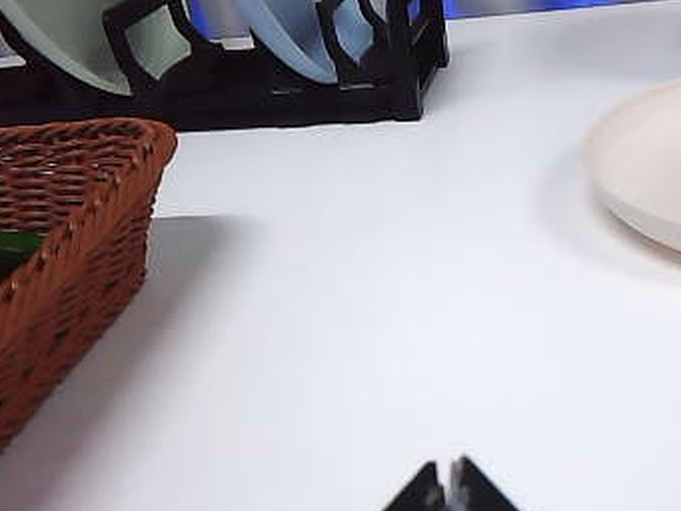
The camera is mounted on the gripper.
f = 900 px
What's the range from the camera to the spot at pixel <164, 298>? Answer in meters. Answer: 0.431 meters.
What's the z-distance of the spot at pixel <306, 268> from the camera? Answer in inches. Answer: Looks like 17.1 inches.
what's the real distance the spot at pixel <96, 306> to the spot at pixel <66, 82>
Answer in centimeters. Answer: Straight line: 29.4 centimeters.
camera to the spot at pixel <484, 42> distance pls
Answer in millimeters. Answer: About 704 millimeters from the camera.
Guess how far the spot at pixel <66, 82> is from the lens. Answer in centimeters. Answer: Around 63.8 centimeters.
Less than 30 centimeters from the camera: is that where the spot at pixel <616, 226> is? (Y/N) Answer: N
